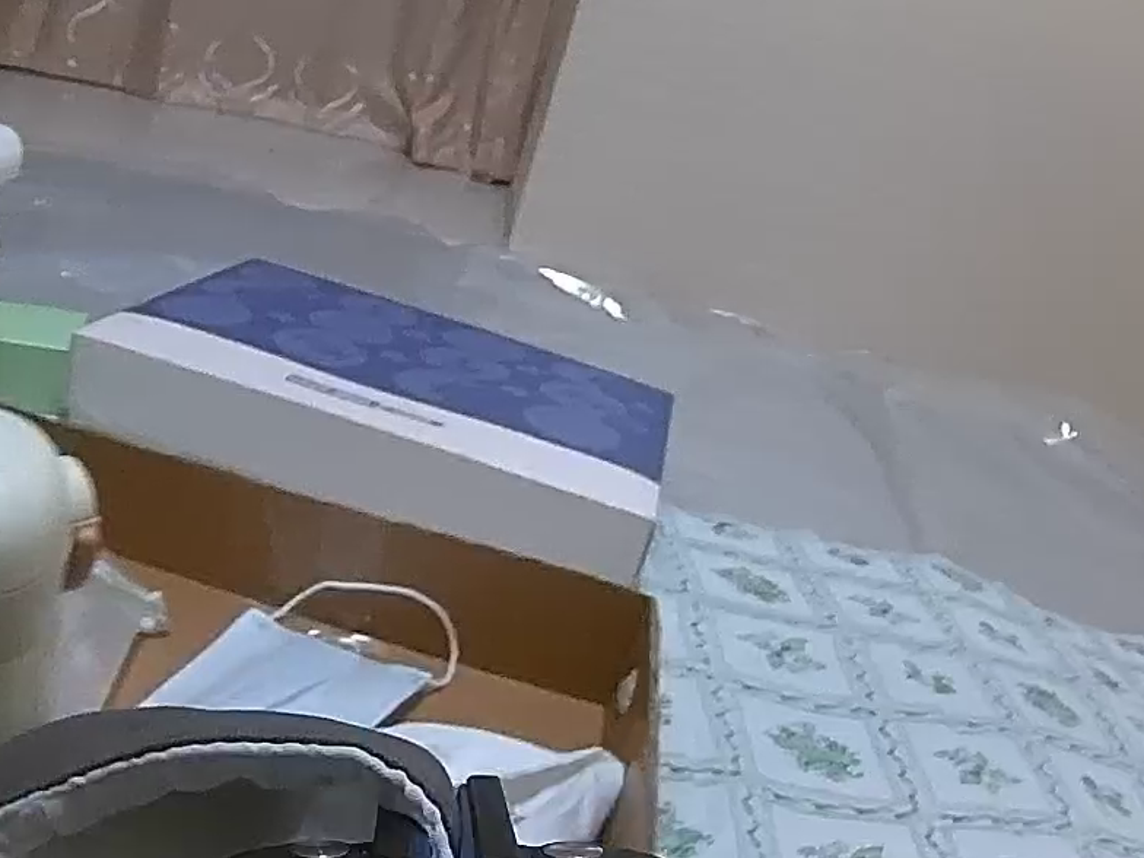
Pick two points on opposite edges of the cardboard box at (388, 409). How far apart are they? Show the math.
True size ≈ 35.4 cm
Endpoints: (97, 320), (659, 492)
Size in pixels = sqrt((659 - 97)^2 + (492 - 320)^2) = 588 px
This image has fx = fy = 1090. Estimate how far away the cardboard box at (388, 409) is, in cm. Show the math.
Depth = focal length * true size / size in pixels = 1090 * 35.4 / 588 = 65.6 cm
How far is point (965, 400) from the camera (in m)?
1.336
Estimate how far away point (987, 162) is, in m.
1.283
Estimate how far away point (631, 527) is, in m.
0.583
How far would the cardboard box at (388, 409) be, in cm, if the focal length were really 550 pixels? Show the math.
Depth = focal length * true size / size in pixels = 550 * 35.4 / 588 = 33.1 cm
